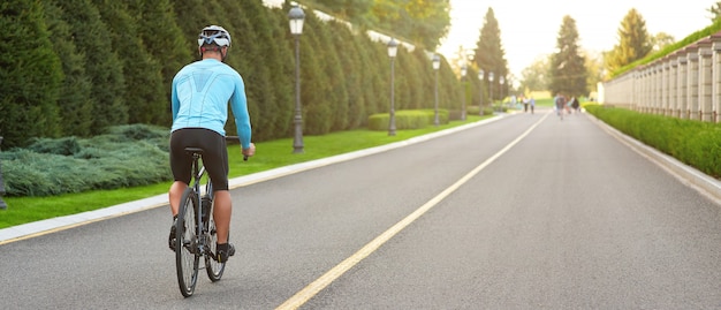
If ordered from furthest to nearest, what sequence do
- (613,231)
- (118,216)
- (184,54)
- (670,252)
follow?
(184,54)
(118,216)
(613,231)
(670,252)

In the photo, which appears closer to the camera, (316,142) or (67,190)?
(67,190)

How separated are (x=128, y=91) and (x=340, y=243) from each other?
48.2ft

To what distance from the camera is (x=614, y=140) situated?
31.4 metres

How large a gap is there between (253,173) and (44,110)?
14.3 feet

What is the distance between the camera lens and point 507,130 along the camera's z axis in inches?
1636

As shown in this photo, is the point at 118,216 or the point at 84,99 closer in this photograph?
the point at 118,216

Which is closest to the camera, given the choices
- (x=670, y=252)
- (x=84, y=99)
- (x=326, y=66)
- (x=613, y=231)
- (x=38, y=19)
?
(x=670, y=252)

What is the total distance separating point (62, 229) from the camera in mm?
9789

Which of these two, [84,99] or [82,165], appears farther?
[84,99]

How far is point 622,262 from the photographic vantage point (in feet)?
24.7

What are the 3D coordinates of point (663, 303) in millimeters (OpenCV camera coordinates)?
(2148, 1052, 5922)

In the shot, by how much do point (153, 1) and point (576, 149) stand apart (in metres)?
13.2

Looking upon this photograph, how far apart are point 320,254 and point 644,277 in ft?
9.73

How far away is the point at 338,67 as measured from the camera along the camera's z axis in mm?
39312

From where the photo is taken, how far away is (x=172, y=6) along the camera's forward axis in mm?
23953

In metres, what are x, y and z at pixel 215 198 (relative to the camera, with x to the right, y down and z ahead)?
(-1.10, 0.33, 6.37)

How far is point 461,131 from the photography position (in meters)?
41.0

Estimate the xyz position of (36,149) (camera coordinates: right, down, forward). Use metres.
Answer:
(-6.04, -0.11, 15.59)

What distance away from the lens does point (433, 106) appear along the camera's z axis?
2566 inches

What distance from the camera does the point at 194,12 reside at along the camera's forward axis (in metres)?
26.4

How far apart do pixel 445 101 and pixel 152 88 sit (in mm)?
49139

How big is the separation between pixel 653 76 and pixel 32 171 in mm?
30818
